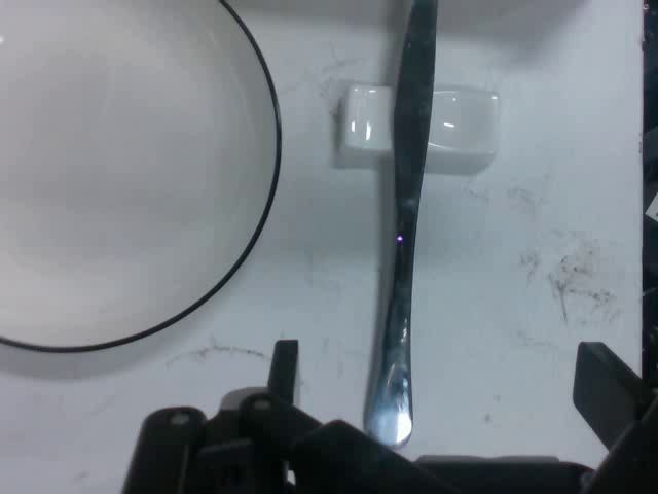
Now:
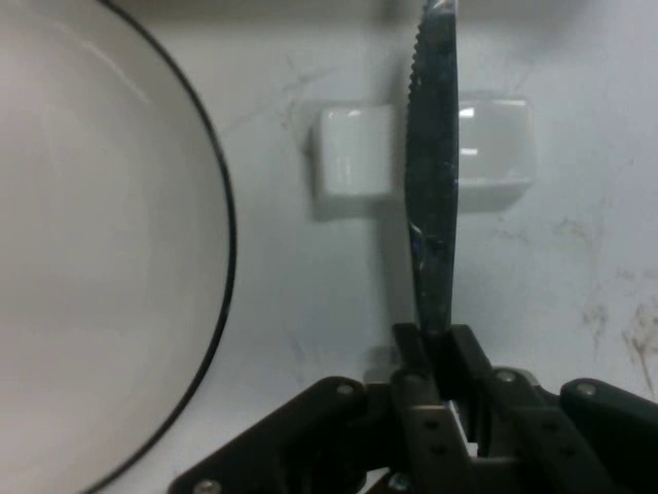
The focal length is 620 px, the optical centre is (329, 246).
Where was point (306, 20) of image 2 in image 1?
[347, 20]
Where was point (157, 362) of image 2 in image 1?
[211, 250]
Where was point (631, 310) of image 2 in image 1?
[557, 259]
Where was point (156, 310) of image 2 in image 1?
[215, 214]
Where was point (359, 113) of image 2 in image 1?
[376, 91]
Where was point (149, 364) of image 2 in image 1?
[206, 251]
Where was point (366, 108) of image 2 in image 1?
[381, 87]
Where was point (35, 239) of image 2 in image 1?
[135, 154]
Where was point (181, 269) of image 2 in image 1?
[235, 187]
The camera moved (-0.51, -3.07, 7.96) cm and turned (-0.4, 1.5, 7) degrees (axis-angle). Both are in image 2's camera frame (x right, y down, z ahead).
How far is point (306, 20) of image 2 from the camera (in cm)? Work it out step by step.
Same point in image 1: (347, 20)
Lens distortion: small
With the camera's turn undone = (347, 20) rotated by (0.4, -1.5, -7) degrees = (303, 16)
Parallax in y = 16 − 20 = -4 px, too small to triangulate
Estimated depth ≈ 22.1 cm
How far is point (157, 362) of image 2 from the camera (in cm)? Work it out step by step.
Same point in image 1: (211, 250)
Lens distortion: small
With the camera's turn undone = (211, 250) rotated by (0.4, -1.5, -7) degrees = (195, 261)
Parallax in y = 261 − 362 = -101 px
Pixels from centre = 261 − 246 = 15 px
Depth = (focal length × move down − pixels from centre × move ahead) ÷ parallax = (620 × (-3.07) − 15 × 7.96) ÷ (-101) = (-1903.4 − 119.4) ÷ (-101) = -2022.8 ÷ (-101) = 20.0 cm
